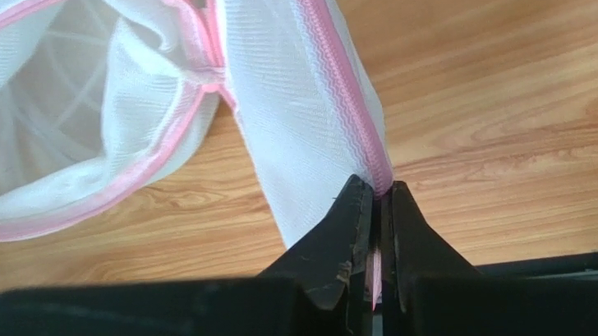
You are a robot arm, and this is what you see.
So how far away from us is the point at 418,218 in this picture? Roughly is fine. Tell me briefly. Estimated at 11 cm.
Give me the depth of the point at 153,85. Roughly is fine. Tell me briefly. It's 29 cm away.
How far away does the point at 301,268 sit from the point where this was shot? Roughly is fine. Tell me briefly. 9 cm.
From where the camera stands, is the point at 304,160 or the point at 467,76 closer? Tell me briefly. The point at 304,160 is nearer.
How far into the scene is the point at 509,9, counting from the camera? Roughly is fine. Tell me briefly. It's roughly 22 cm from the lens.
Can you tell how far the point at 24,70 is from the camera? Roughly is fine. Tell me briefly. Roughly 32 cm from the viewpoint.
